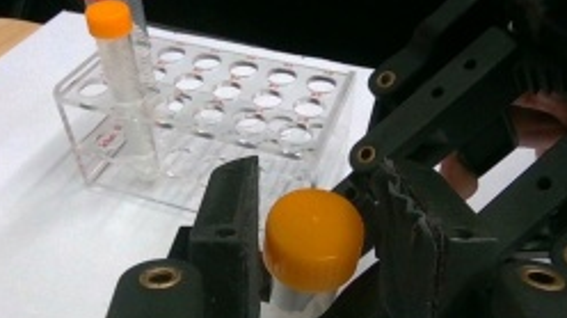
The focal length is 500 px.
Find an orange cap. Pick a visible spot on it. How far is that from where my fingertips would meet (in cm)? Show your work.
Where the fingertips would meet: at (316, 216), depth ≈ 11.4 cm
Orange cap: at (312, 225), depth ≈ 9.4 cm
Forward = object depth - fingertip depth = 9.4 - 11.4 = -2.0 cm
Right of the fingertips ≈ -0.2 cm
Down from the fingertips ≈ 0.0 cm
Straight-line distance = √(forward² + right² + down²) = √((-2.0)² + (-0.2)² + 0.0²) = 2.0 cm
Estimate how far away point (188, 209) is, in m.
0.305
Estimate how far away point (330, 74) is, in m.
0.291
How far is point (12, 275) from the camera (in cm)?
27.3
